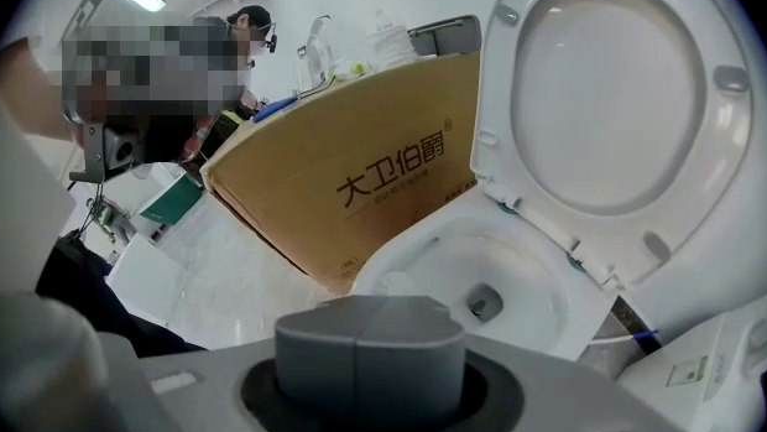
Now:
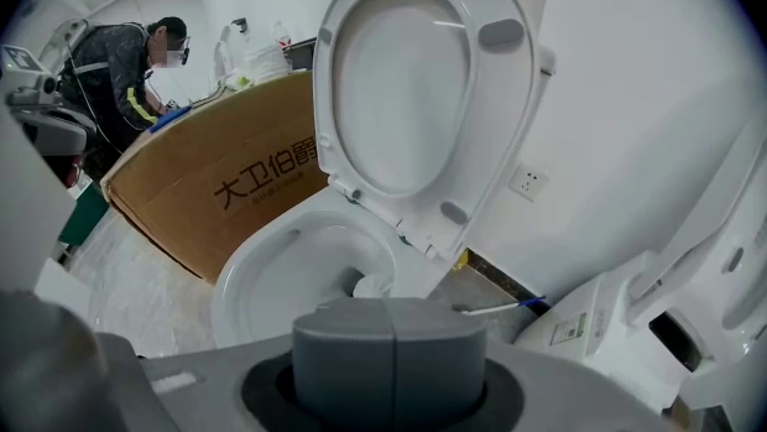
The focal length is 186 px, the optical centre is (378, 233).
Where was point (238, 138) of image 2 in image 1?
[368, 129]
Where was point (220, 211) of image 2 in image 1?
[341, 208]
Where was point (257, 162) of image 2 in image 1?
[385, 157]
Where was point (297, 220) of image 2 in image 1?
[441, 227]
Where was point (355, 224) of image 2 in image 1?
[510, 237]
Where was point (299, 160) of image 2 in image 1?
[426, 156]
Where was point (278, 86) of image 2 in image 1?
[412, 71]
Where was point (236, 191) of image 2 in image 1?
[360, 188]
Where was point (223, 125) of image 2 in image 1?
[353, 113]
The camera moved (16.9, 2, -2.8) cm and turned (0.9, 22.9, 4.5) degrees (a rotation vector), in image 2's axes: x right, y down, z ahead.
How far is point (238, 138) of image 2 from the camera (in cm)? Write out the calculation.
Same point in image 1: (368, 129)
Lens distortion: too large to triangulate
Depth by eye ≈ 38.8 cm
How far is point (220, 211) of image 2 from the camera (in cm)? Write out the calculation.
Same point in image 1: (341, 208)
Lens distortion: too large to triangulate
Depth by eye ≈ 45.2 cm
